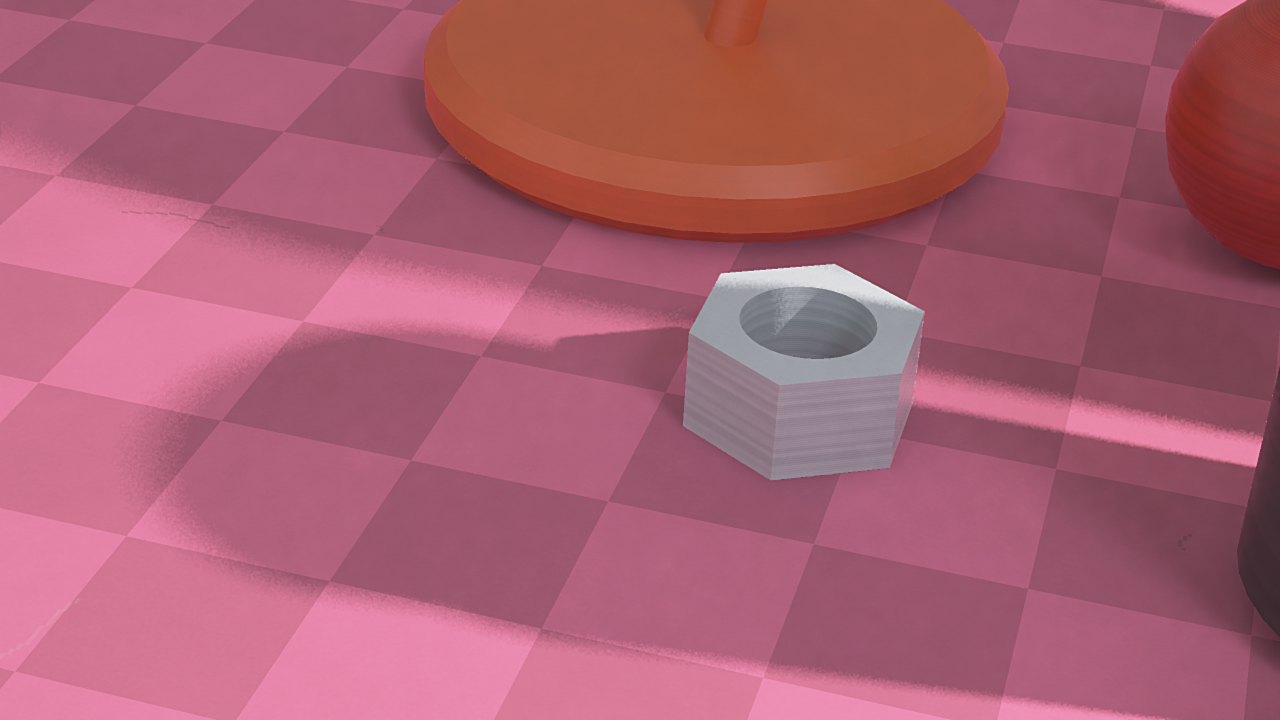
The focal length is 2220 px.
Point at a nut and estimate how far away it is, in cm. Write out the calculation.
Pixel: (796, 395)
Edge pixels: (687, 357), (914, 386)
Apparent size = √((914 - 687)² + (386 - 357)²) = 229 px
True size ≈ 4.1 cm
Distance from the camera = focal length · true size / apparent size = 2220 · 4.1 / 229 = 39.7 cm
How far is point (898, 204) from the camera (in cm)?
46.8
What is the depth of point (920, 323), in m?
0.402
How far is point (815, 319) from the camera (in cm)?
41.4
